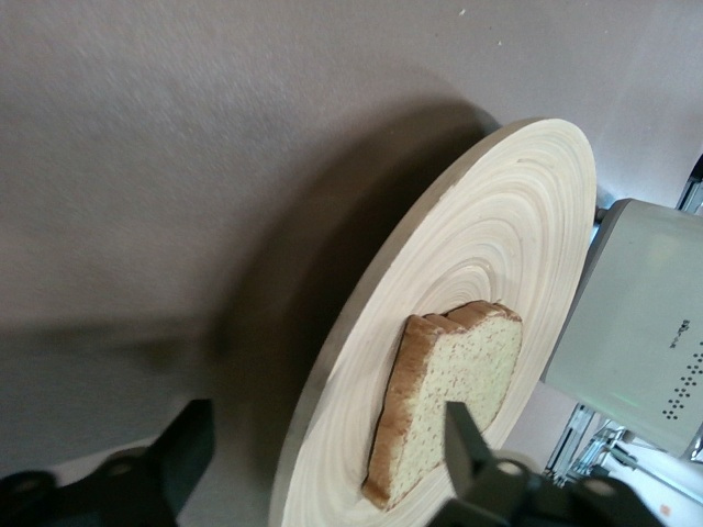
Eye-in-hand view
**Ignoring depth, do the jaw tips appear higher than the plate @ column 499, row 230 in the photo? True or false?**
False

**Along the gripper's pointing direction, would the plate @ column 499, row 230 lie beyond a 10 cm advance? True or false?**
False

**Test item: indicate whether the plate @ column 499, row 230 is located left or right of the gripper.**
Right

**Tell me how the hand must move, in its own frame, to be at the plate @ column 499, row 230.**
9.3 cm to the right, 7.7 cm up, 8.7 cm forward

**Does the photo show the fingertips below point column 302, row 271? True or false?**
True

